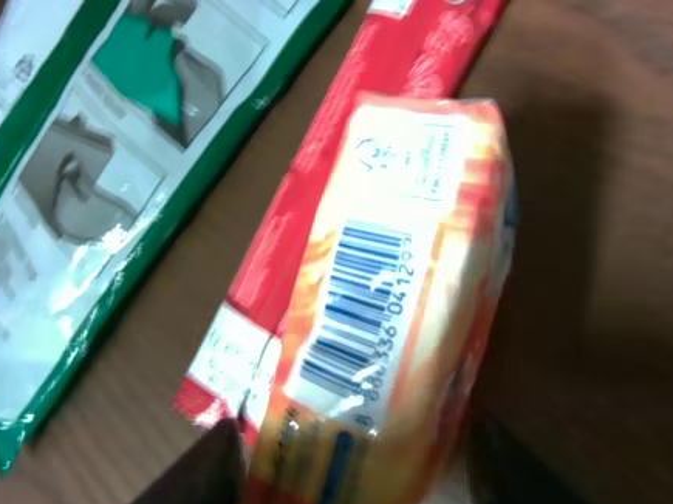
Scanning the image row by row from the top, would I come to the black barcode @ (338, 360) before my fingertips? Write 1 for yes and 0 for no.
1
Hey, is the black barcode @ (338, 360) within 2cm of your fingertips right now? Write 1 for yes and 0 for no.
0
